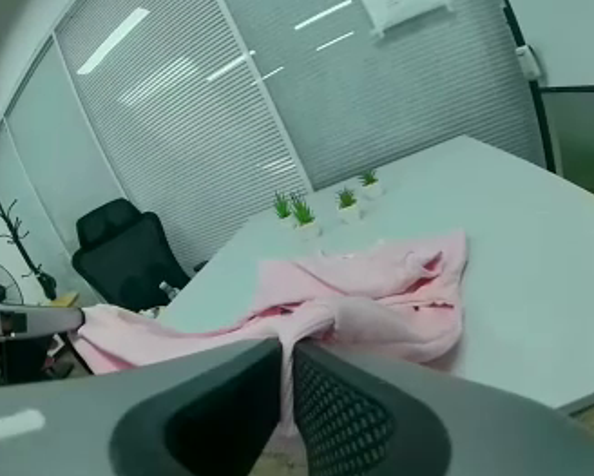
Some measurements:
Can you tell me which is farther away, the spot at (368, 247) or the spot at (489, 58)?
The spot at (489, 58).

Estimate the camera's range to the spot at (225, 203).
About 139.8 centimetres.

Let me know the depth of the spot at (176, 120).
About 124.1 centimetres.

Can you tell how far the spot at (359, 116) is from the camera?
About 106.5 centimetres.

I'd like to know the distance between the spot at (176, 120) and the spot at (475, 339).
About 144.8 centimetres.

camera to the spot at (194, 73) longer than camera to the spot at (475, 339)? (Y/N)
Y.

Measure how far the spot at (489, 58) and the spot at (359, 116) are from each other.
About 60.3 centimetres.

